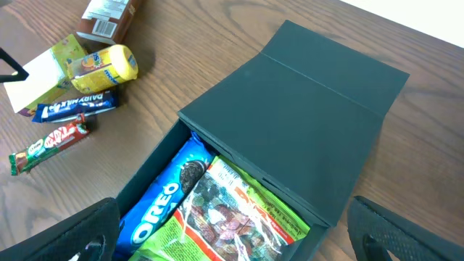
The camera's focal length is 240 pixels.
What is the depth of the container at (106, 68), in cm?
35.8
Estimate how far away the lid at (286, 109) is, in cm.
29.8
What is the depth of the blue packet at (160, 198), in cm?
29.8
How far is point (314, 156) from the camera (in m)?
0.257
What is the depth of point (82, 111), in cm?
37.8
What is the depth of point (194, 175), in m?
0.294
